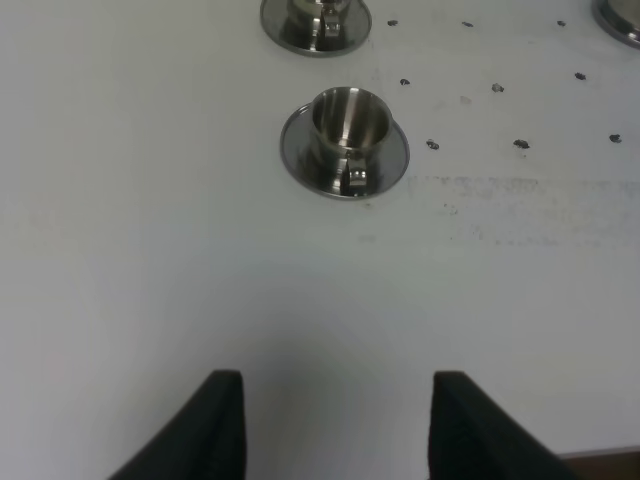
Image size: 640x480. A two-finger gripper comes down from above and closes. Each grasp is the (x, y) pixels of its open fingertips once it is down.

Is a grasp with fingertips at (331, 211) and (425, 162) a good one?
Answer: No

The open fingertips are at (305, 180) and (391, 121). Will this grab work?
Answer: Yes

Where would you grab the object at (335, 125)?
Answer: [[283, 163], [408, 170]]

